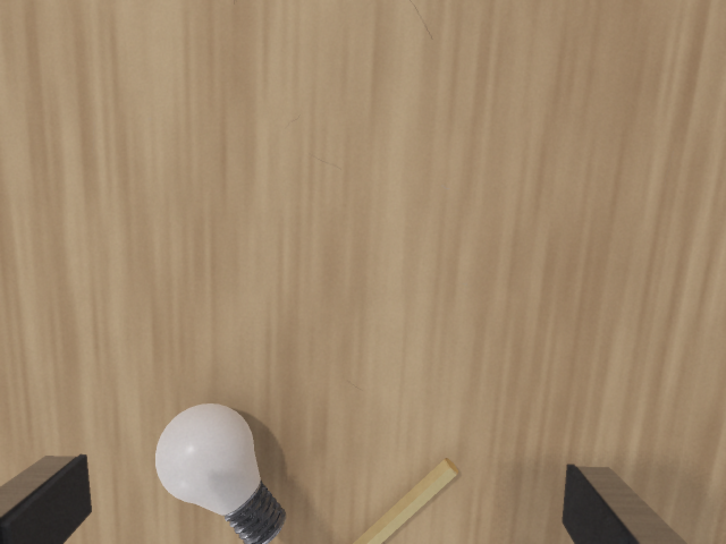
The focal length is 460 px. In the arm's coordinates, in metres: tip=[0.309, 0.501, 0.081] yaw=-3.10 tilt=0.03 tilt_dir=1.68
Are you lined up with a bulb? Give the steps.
Bulb: at (218, 470)
Spot straight below the gripper: (344, 359)
Gap right in the picture ≈ -0.037 m
Gap up in the picture ≈ -0.025 m
Picture right, in the arm's axes = (cos(yaw), sin(yaw)) = (cos(-3.10), sin(-3.10)) = (-0.999, -0.042)
Picture up, in the arm's axes = (-sin(yaw), cos(yaw)) = (0.042, -0.999)
Move = gap right × picture right + gap up × picture up = -0.037 × (-0.999, -0.042) + (-0.025) × (0.042, -0.999) = (0.036, 0.027) m
Goal = tip + move = (0.309, 0.501) + (0.036, 0.027) = (0.345, 0.528) m
Length of the move = √(0.036² + 0.027²) = 0.045 m
Lined up (within 0.02 m)? 0.045 ≥ 0.02, so no
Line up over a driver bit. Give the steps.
Driver bit: at (410, 503)
Spot straight below the gripper: (344, 359)
Gap right in the picture ≈ 0.025 m
Gap up in the picture ≈ -0.053 m
Picture right, in the arm's axes = (cos(yaw), sin(yaw)) = (cos(-3.10), sin(-3.10)) = (-0.999, -0.042)
Picture up, in the arm's axes = (-sin(yaw), cos(yaw)) = (0.042, -0.999)
Move = gap right × picture right + gap up × picture up = 0.025 × (-0.999, -0.042) + (-0.053) × (0.042, -0.999) = (-0.027, 0.052) m
Goal = tip + move = (0.309, 0.501) + (-0.027, 0.052) = (0.282, 0.553) m
Length of the move = √((-0.027)² + 0.052²) = 0.059 m
Lined up before moving (within 0.02 m)? 0.059 ≥ 0.02, so no
